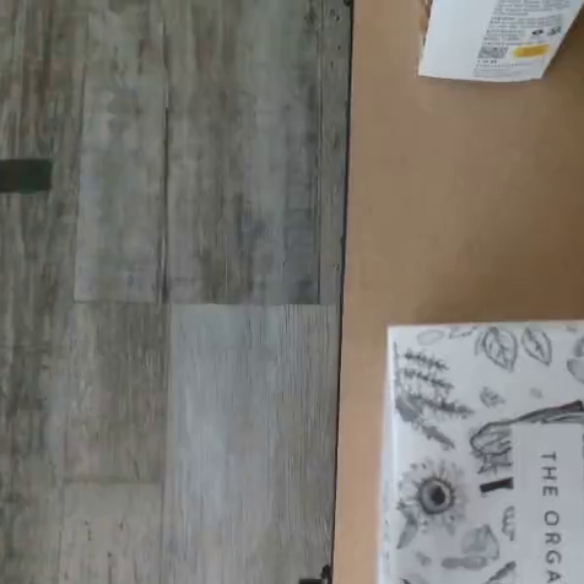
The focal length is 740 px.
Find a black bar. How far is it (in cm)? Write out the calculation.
Position in the image: (23, 177)
Endpoints: (16, 160), (16, 192)
Size in pixels = 192 - 160 = 32 px
Physical size ≈ 1.8 cm
Distance from the camera = focal length · physical size / size in pixels = 740 · 1.8 / 32 = 41.6 cm
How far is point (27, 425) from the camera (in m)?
0.40
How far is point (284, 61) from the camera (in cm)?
42.6
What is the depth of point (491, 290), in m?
0.34
